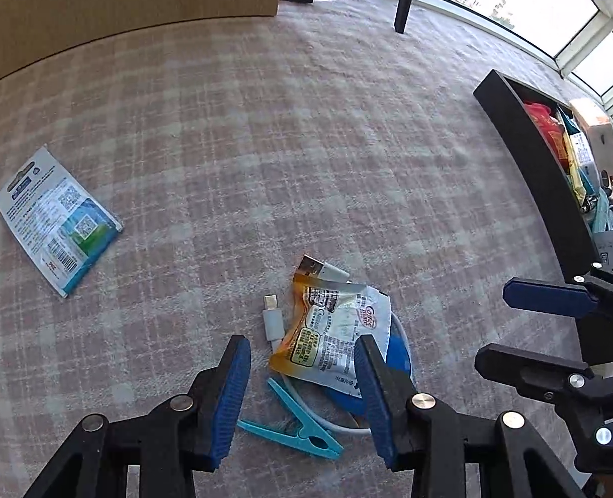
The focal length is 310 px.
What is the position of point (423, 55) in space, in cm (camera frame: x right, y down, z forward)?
(14.6, -24.2, 30.9)

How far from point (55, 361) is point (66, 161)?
5.11 inches

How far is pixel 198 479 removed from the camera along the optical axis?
116 mm

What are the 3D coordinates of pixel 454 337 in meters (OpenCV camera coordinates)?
(0.097, 0.057, 0.179)

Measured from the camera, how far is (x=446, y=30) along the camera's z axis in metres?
0.380

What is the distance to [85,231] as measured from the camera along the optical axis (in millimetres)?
141

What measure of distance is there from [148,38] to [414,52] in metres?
0.297

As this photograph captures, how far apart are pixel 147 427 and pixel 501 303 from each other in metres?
0.235

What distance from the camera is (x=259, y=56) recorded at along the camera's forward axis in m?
0.231

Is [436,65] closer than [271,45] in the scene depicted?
No

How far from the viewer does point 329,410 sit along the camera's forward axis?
14.6cm

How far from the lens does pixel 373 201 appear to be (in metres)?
0.200

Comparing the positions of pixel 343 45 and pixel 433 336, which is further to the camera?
pixel 343 45

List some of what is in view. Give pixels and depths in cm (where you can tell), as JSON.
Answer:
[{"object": "teal clothes peg", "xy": [307, 427], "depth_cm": 13.0}, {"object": "white USB cable", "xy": [275, 320]}, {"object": "black container", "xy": [539, 177], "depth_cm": 25.1}, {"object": "blue disc", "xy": [396, 352], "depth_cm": 15.5}, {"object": "orange-and-white snack packet", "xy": [333, 331], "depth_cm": 14.7}, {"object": "blue-and-white card packet", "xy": [56, 219], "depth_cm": 13.6}]

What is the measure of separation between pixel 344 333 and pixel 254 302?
0.049 metres

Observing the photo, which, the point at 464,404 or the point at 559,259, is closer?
the point at 464,404

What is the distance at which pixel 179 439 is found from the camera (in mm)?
60

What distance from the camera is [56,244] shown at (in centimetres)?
13.2
